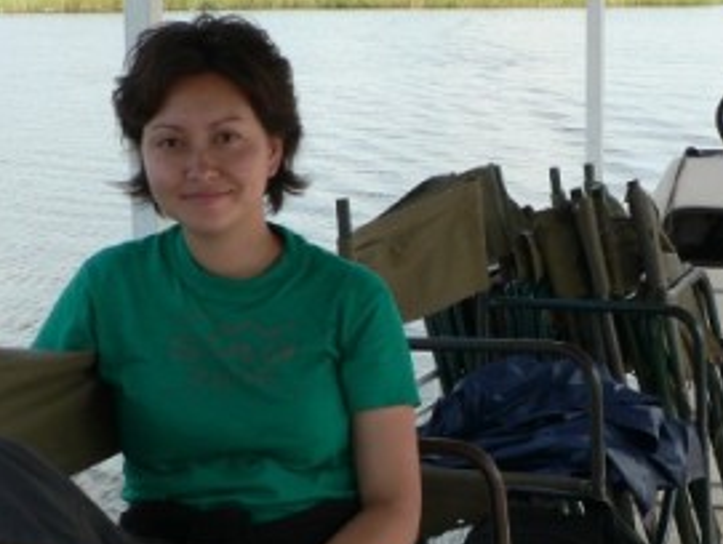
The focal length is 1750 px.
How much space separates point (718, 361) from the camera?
12.3 feet

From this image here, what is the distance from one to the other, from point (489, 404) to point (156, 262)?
1117 millimetres

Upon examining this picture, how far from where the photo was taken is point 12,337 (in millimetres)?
8500

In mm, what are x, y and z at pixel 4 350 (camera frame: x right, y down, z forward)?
(-392, 88, 1988)

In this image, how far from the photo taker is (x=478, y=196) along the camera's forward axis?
3268 millimetres

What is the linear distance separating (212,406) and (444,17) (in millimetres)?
36801

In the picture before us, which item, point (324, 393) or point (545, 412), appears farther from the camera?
point (545, 412)

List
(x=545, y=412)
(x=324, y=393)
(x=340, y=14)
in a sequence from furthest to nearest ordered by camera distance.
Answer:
(x=340, y=14) > (x=545, y=412) > (x=324, y=393)

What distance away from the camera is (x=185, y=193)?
208cm

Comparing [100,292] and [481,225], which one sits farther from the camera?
[481,225]

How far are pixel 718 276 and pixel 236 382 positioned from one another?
2.52 metres

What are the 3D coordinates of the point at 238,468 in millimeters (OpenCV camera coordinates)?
(-144, 231, 2088)

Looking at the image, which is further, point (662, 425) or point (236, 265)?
point (662, 425)

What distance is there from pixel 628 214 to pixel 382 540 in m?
1.80

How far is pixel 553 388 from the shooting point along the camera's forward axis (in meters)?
3.16

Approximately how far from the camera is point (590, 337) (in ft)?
12.0

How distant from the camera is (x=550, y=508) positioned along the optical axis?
9.70 ft

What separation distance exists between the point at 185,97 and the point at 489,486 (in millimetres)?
604

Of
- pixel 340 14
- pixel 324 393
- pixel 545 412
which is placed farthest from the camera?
pixel 340 14

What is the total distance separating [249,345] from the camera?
208 cm

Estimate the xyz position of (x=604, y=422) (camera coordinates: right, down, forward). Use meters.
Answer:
(0.41, 0.25, 2.91)

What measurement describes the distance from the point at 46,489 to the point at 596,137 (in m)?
3.41

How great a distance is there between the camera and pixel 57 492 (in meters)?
1.81
